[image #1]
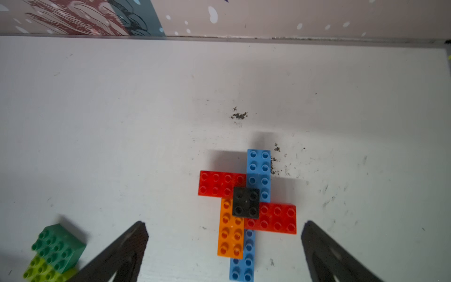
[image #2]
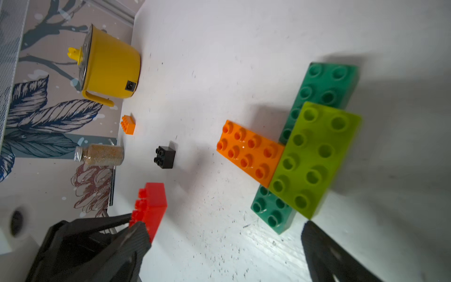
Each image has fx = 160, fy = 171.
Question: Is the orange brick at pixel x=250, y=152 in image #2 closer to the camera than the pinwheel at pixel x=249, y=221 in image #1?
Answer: Yes.

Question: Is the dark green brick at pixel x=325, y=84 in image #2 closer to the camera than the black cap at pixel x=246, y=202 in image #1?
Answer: Yes.

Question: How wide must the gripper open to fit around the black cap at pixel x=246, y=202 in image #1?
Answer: 3.1 centimeters.

